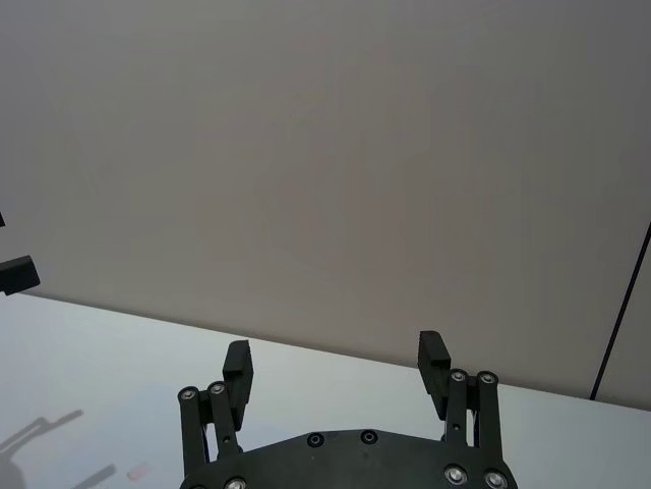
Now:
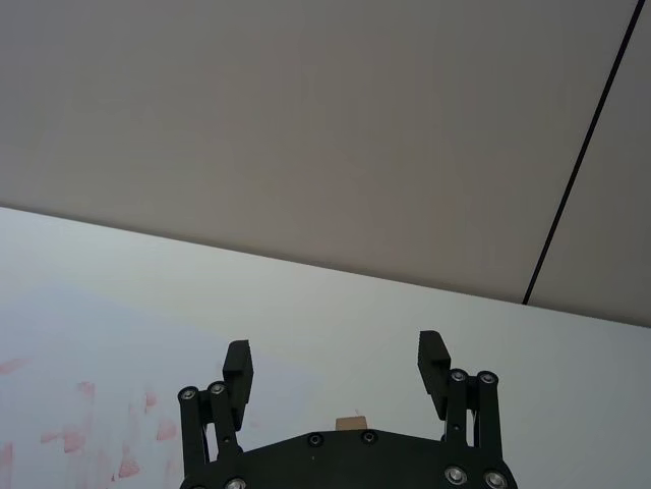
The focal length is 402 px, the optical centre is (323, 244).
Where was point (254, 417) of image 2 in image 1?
out of view
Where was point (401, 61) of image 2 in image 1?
[472, 193]
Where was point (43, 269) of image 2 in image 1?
[139, 371]
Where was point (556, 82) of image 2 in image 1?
[611, 210]
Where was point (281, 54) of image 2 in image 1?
[366, 186]
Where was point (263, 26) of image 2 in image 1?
[352, 165]
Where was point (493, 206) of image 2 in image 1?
[558, 310]
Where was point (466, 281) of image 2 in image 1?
[533, 377]
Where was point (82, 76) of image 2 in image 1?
[183, 199]
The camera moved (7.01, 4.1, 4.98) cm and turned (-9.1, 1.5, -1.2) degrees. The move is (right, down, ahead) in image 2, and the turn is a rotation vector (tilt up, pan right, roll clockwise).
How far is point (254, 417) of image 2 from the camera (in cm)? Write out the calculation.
In image 1: out of view, so can't triangulate
Depth ≈ 29.2 cm
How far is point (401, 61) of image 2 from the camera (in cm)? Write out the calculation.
In image 1: (472, 193)
Lens distortion: small
Without the rotation = (472, 193) rotated by (9.1, -1.5, 1.2) degrees = (467, 130)
Shift in y = 130 - 61 = 69 px
Pixels from centre = 130 - 244 = -114 px
Depth = (focal length * move down - pixels from centre * move ahead) / shift = (402 * 4.1 - (-114) * 4.98) / 69 = (1648.2 - (-567.72)) / 69 = 2215.92 / 69 = 32.1 cm
